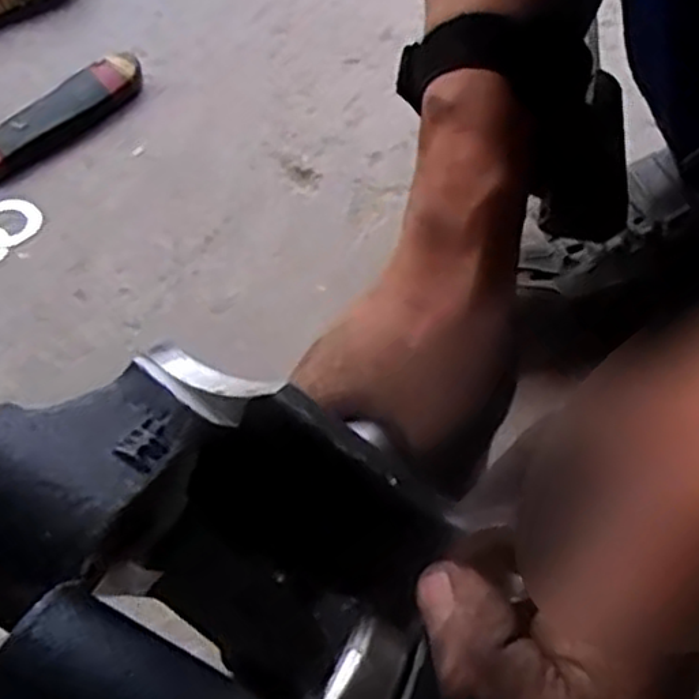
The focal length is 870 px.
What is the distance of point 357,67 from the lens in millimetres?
646

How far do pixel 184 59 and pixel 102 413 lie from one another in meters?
0.485

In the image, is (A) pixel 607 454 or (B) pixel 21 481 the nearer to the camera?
(B) pixel 21 481

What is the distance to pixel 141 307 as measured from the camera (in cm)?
50.4

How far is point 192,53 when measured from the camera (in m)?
0.659

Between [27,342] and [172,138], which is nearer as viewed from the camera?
[27,342]

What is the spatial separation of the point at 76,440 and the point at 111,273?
31.7 cm

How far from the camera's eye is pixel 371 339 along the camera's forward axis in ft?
0.981

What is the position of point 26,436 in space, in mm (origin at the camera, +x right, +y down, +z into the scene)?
(-76, 20, 214)

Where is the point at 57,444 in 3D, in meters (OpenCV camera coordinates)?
(-0.070, 0.023, 0.217)

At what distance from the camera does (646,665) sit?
0.210m

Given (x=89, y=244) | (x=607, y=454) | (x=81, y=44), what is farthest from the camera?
(x=81, y=44)

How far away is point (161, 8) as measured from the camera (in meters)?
0.700

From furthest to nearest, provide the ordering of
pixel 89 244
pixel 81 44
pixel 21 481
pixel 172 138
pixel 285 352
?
pixel 81 44
pixel 172 138
pixel 89 244
pixel 285 352
pixel 21 481

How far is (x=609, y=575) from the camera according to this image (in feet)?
0.724

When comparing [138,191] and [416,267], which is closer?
[416,267]

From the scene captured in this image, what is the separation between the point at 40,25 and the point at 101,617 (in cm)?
60.4

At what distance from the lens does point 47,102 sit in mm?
589

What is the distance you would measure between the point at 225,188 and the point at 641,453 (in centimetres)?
39.3

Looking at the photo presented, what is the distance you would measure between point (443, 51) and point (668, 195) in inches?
7.69

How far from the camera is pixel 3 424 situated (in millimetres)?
213

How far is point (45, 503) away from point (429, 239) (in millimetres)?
155

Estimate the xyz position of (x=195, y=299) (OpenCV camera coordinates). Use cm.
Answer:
(-8.7, -2.9, 50.6)
